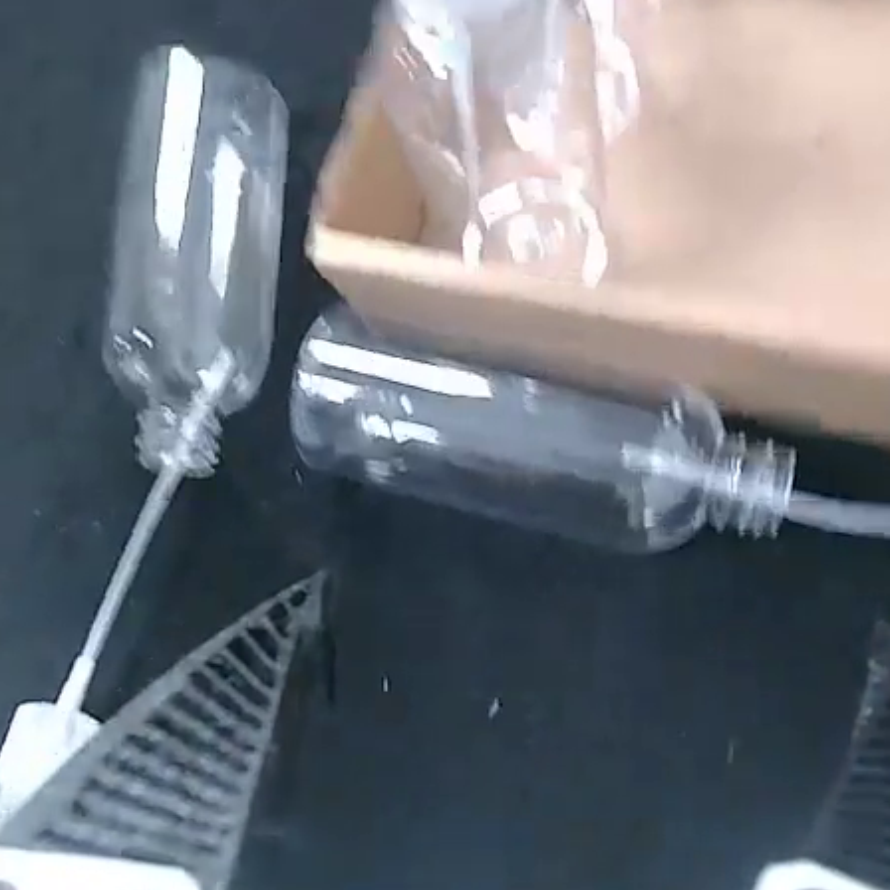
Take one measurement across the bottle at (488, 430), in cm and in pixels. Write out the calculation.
Real span ≈ 12.2 cm
Endpoints: (294, 383), (786, 502)
Apparent span = √((786 − 294)² + (502 − 383)²) = 506 px
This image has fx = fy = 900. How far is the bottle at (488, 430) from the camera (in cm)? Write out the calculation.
Distance = focal length × real span ÷ apparent span = 900 × 12.2 ÷ 506 = 21.7 cm
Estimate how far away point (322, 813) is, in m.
0.23
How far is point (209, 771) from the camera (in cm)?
9.2
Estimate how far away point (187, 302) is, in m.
0.24
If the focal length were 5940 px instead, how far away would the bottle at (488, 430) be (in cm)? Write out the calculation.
Distance = focal length × real span ÷ apparent span = 5940 × 12.2 ÷ 506 = 143.2 cm
